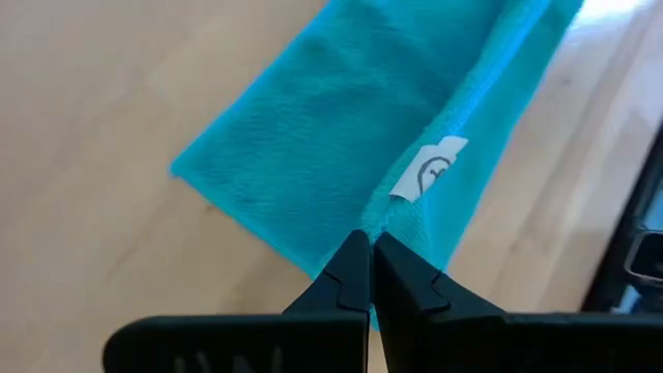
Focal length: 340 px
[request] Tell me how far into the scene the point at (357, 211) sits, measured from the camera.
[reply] About 0.185 m.
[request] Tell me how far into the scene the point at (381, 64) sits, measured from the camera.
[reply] About 0.198 m.
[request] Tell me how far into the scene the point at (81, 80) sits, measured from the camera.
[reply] About 0.142 m.
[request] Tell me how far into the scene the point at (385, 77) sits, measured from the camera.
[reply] About 0.198 m.
